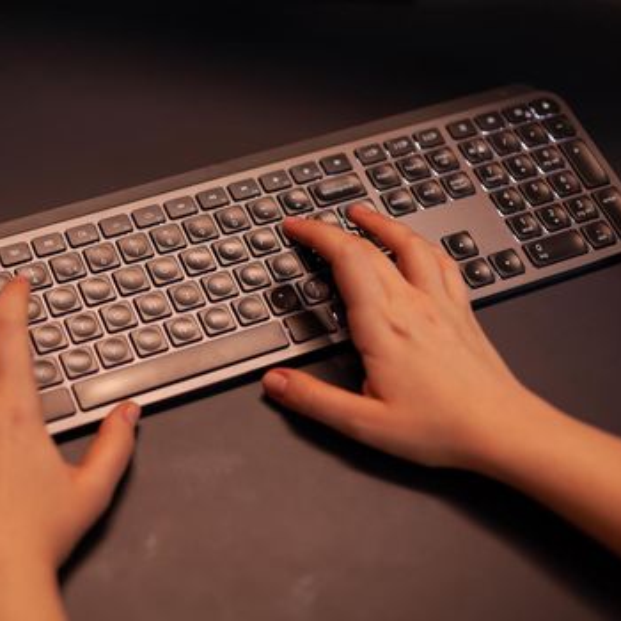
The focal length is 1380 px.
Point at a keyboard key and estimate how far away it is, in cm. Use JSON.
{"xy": [180, 366], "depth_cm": 72.4}
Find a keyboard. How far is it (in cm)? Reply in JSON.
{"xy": [240, 263], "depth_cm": 75.7}
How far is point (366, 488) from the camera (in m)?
0.71
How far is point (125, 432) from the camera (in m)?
0.70
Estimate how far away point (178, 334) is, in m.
0.73
